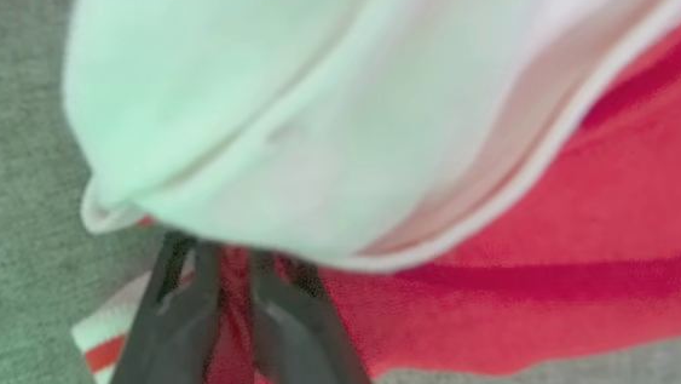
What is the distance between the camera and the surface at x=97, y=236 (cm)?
7.9cm
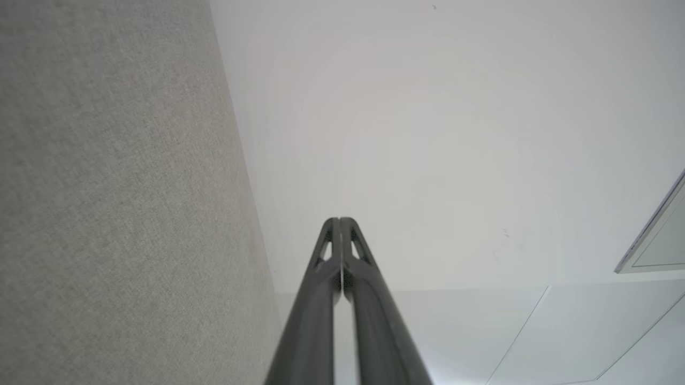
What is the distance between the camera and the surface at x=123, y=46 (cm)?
16.3cm
